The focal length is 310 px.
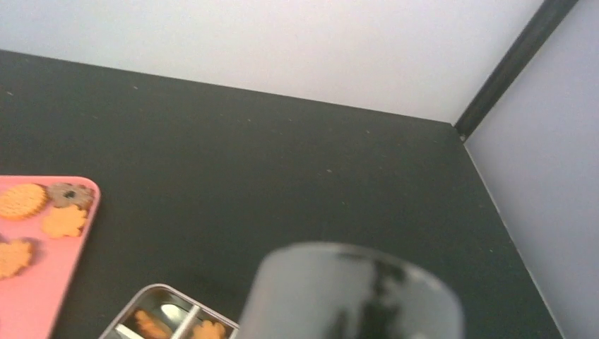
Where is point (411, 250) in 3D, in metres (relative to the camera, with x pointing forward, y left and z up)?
(0.407, -0.154, -0.107)

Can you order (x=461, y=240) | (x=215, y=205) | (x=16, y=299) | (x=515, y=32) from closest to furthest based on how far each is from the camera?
(x=16, y=299)
(x=215, y=205)
(x=461, y=240)
(x=515, y=32)

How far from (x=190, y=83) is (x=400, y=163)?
405mm

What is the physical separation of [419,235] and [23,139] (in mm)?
562

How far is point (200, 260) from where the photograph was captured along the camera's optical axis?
346 mm

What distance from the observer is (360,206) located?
17.39 inches

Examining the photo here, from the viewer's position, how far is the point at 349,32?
529 millimetres

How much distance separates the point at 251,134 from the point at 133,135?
0.18m

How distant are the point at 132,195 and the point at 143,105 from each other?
187mm

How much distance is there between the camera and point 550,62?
1.603 ft

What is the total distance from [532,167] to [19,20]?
35.60 inches

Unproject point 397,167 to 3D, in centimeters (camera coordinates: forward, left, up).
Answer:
(51.5, -17.1, 0.6)

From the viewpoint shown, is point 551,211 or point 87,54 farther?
point 87,54

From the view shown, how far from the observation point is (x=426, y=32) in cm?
52.5

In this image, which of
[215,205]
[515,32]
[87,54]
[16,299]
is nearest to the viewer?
[16,299]

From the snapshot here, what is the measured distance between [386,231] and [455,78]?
363 mm

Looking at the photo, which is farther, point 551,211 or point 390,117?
point 390,117

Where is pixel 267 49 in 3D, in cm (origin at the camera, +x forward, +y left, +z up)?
(55.6, 5.2, 22.0)

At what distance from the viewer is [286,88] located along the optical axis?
618 mm

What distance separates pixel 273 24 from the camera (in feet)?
1.71

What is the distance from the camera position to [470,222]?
0.46m

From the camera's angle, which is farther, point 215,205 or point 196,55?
point 196,55

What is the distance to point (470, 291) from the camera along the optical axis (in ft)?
1.25
